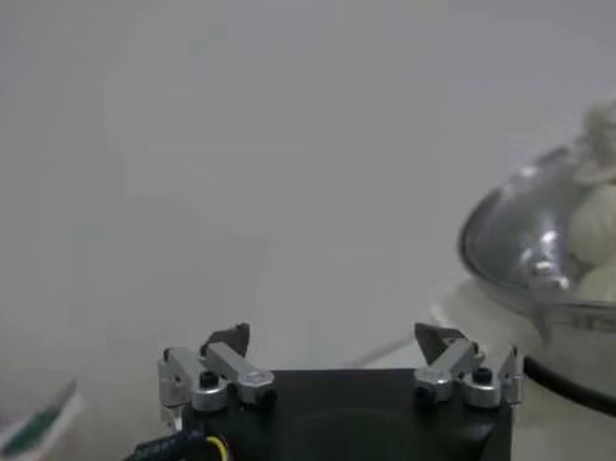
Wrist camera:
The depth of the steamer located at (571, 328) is 20.4 cm.
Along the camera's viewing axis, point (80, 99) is 56.0 cm out.
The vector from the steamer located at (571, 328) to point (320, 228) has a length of 41.6 cm.
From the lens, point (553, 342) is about 22.0 cm away.
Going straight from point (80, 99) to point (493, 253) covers 54.9 cm.
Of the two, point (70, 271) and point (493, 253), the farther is point (70, 271).
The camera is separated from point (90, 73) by 55.2 cm.
